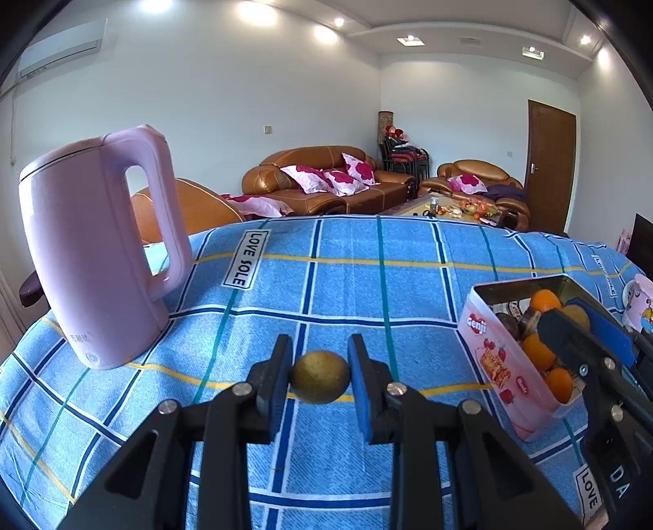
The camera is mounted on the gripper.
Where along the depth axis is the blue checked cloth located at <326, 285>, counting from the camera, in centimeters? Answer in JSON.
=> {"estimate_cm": 26.0}
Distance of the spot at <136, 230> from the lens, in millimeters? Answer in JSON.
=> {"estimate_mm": 197}
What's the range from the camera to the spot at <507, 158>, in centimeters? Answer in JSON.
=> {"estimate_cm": 269.4}
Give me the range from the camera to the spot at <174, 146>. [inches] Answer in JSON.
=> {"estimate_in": 63.8}
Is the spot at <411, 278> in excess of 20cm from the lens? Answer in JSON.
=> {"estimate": true}
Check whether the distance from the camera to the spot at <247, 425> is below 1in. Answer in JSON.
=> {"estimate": false}
